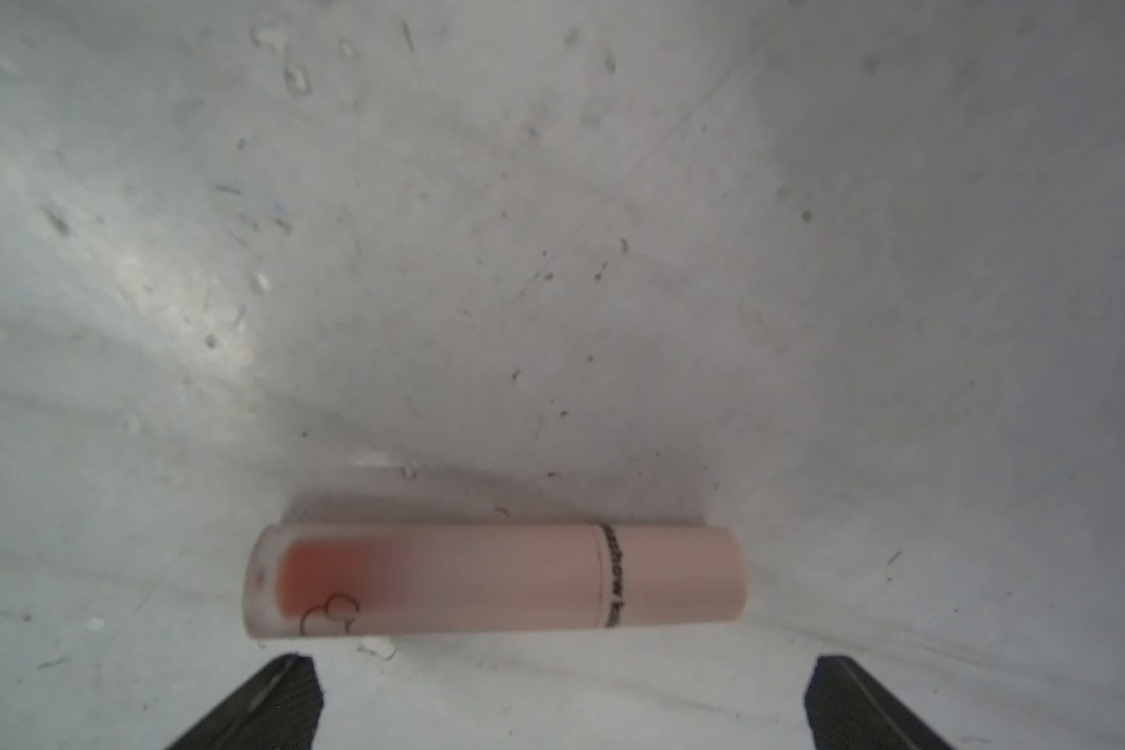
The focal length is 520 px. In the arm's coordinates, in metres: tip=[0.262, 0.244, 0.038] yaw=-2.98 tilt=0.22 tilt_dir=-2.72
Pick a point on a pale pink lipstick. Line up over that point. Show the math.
Pale pink lipstick: pixel (498, 579)
Going straight down, the gripper lands at: (545, 589)
Error right in the picture: about -0.011 m
Error up in the picture: about 0.018 m
Picture right, in the arm's axes = (cos(yaw), sin(yaw)) = (cos(-2.98), sin(-2.98)) = (-0.987, -0.161)
Picture up, in the arm's axes = (-sin(yaw), cos(yaw)) = (0.161, -0.987)
Move = error right * picture right + error up * picture up = -0.011 * (-0.987, -0.161) + 0.018 * (0.161, -0.987) = (0.014, -0.016) m
Target = tip + move = (0.262, 0.244) + (0.014, -0.016) = (0.276, 0.228) m
Length of the move = sqrt(0.014^2 + (-0.016)^2) = 0.021 m
Lined up before the move (within 0.02 m)? 0.021 >= 0.02, so no
